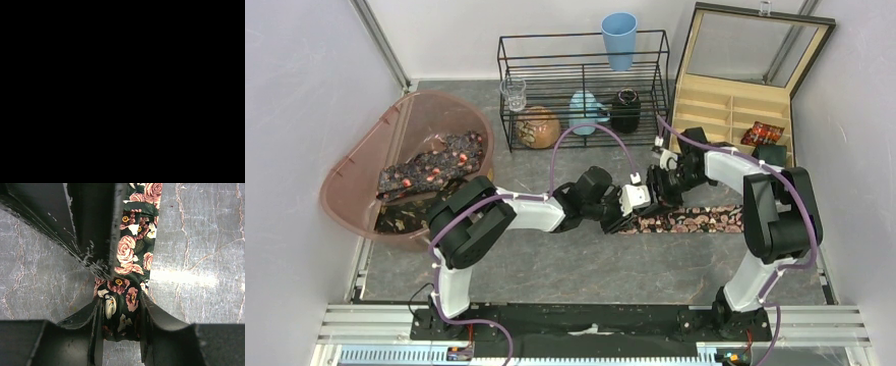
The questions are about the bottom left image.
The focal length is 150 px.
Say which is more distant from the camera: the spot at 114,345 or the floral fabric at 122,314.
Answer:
The spot at 114,345
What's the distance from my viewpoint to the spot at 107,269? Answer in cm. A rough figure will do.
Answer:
11 cm
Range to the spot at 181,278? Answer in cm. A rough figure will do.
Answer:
16 cm
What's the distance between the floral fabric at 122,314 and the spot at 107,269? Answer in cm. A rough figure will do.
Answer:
4 cm
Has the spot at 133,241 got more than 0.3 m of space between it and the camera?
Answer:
No
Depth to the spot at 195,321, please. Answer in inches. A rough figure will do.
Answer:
6 in
